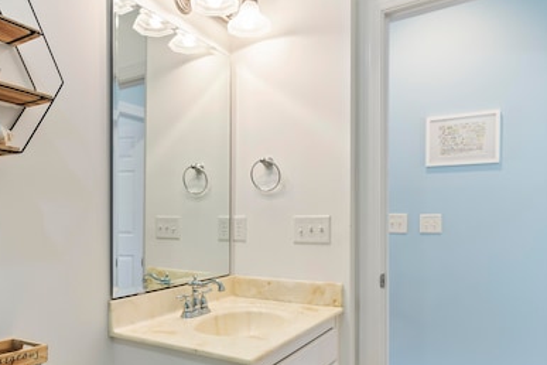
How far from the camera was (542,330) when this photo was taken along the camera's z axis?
259cm

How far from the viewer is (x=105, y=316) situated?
1.33 meters

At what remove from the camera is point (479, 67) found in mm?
2845

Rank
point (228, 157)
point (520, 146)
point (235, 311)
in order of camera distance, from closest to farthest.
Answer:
point (235, 311) → point (228, 157) → point (520, 146)

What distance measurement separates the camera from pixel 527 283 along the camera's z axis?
2.64 m

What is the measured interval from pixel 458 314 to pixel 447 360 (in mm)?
296

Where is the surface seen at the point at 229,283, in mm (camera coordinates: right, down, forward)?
(-205, 469, 1972)

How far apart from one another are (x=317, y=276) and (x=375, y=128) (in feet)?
2.15

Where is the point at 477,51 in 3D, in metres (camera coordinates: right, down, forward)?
(1.17, -0.75, 2.86)

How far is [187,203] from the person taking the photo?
1.80 metres

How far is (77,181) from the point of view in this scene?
1.26m

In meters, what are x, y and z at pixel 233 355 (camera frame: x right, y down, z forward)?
(-0.11, 0.47, 1.14)

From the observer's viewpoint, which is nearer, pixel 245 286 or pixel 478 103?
pixel 245 286

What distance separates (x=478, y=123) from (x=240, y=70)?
152 centimetres

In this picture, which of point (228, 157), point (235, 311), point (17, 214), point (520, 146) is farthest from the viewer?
point (520, 146)

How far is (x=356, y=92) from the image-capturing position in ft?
6.30

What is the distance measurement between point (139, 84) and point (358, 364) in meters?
1.42

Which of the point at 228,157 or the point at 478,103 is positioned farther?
the point at 478,103

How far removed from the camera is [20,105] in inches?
43.6

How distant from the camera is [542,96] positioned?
8.81 feet

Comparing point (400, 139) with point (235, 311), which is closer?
point (235, 311)

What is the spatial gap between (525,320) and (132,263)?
2.28 m

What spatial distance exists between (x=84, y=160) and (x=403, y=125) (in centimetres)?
225
